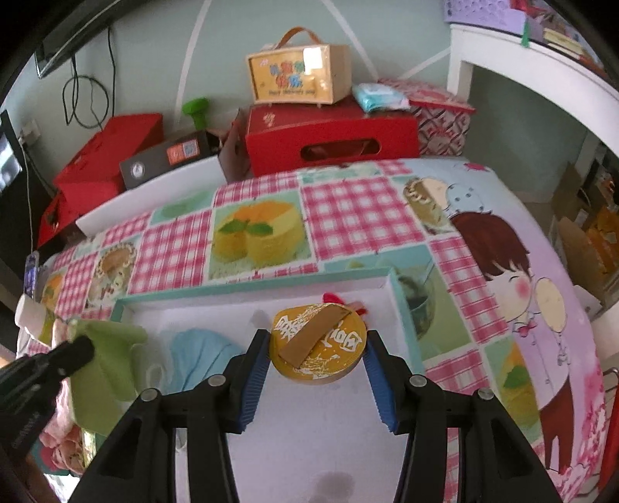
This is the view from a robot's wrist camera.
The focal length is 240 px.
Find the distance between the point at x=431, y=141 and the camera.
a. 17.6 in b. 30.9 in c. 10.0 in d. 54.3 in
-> a. 17.6 in
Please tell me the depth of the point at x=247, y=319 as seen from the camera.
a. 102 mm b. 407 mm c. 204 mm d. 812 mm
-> c. 204 mm
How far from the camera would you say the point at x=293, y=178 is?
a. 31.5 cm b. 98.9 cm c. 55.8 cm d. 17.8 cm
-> a. 31.5 cm
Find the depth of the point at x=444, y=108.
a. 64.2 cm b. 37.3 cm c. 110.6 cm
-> b. 37.3 cm
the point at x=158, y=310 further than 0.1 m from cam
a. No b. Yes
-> b. Yes
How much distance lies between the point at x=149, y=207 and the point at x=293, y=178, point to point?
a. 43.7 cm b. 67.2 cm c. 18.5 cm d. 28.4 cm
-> d. 28.4 cm
